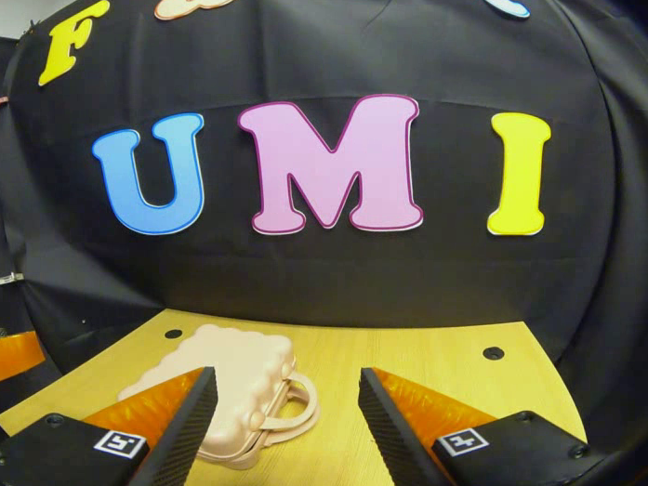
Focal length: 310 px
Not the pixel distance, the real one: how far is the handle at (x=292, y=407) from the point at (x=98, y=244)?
Around 715 mm, point to point.
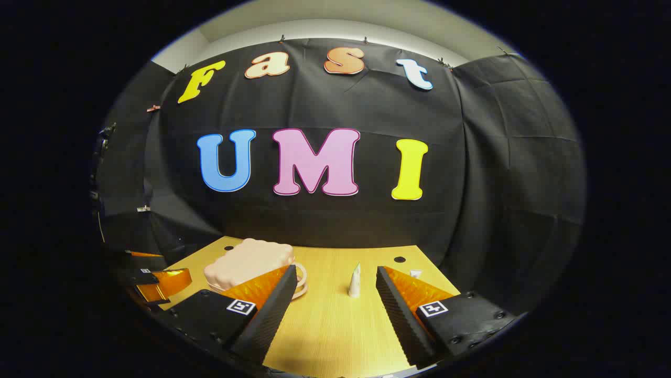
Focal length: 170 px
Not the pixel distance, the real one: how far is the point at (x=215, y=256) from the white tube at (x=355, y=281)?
Around 647 mm, point to point.
